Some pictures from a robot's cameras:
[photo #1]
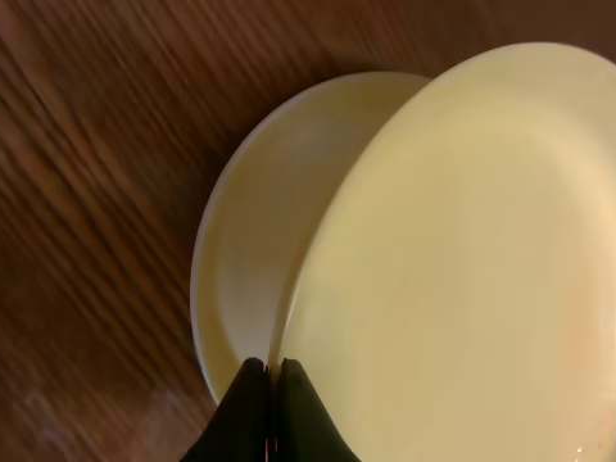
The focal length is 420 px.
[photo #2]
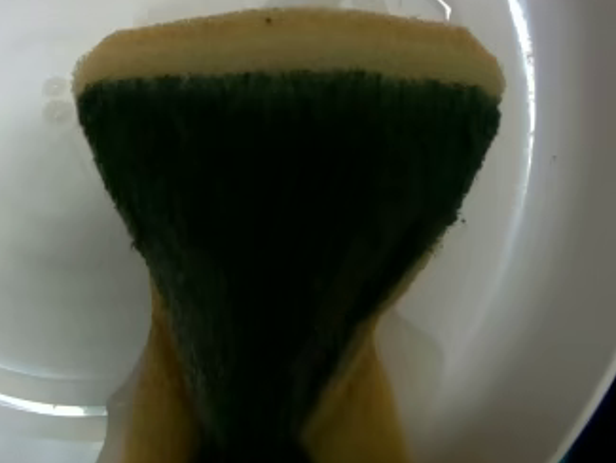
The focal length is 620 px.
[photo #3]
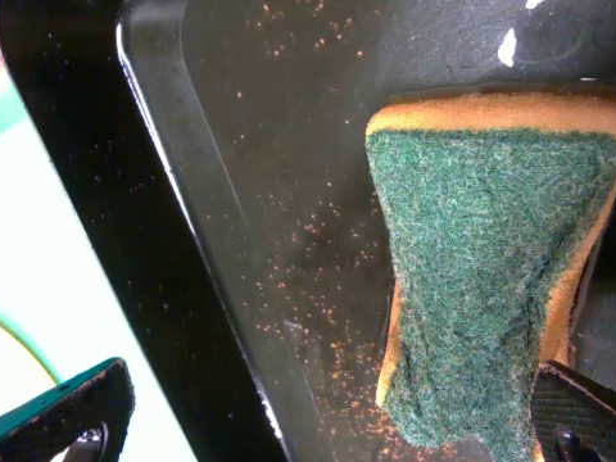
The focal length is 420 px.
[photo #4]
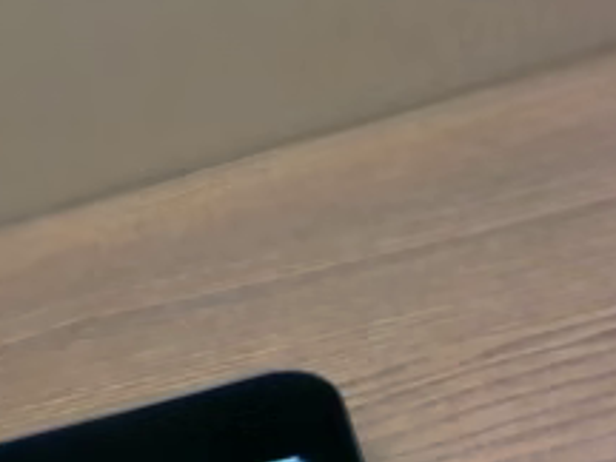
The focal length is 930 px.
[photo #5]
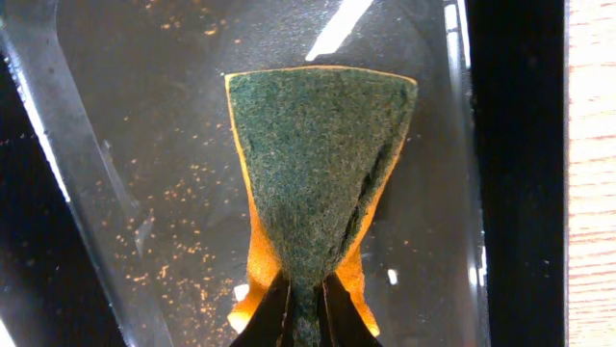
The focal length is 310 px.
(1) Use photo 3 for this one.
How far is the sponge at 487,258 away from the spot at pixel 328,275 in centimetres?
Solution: 6.9 centimetres
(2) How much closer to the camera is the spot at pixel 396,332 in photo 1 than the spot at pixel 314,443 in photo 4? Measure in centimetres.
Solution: 22.7 centimetres
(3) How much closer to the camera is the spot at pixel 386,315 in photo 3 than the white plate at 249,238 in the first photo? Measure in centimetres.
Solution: 3.0 centimetres
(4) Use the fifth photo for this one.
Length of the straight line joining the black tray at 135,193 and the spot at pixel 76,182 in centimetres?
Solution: 2.6 centimetres
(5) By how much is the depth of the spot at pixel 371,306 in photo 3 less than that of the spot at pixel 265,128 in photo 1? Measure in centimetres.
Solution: 2.4 centimetres
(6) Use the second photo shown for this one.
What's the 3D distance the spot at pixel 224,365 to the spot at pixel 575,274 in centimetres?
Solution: 6.0 centimetres
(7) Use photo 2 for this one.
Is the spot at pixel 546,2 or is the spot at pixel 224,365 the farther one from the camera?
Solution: the spot at pixel 546,2
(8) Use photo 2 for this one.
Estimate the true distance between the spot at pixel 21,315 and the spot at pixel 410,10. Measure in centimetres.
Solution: 8.5 centimetres
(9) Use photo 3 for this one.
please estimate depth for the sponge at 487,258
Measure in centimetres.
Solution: 8.7 centimetres
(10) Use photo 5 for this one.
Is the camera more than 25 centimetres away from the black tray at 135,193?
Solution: no
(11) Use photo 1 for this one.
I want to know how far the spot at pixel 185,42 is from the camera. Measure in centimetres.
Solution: 17.1 centimetres
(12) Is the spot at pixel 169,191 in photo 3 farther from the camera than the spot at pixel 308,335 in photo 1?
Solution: yes
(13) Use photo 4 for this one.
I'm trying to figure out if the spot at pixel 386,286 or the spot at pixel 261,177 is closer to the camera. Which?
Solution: the spot at pixel 386,286
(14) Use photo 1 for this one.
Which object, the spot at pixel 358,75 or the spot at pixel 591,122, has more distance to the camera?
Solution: the spot at pixel 358,75
